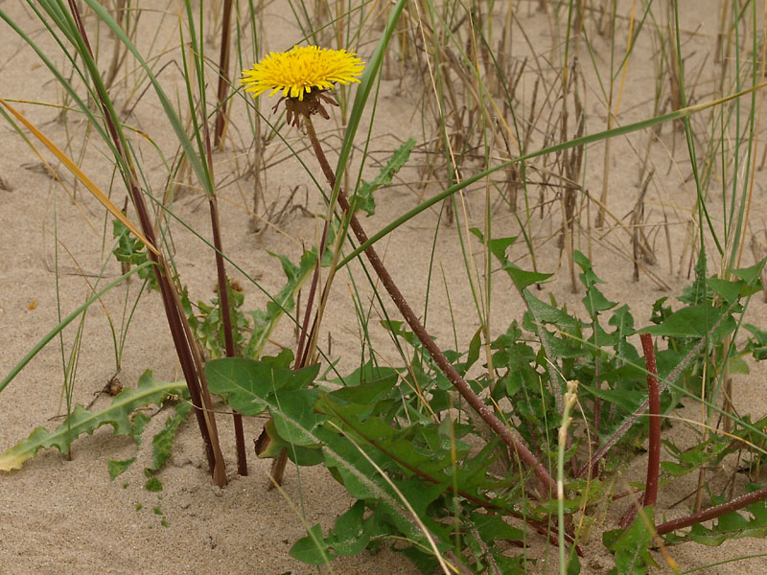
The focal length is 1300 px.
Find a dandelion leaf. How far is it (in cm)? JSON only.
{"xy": [381, 179], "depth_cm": 49.7}
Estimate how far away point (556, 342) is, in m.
0.46
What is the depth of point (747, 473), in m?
0.46
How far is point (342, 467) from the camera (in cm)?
39.2
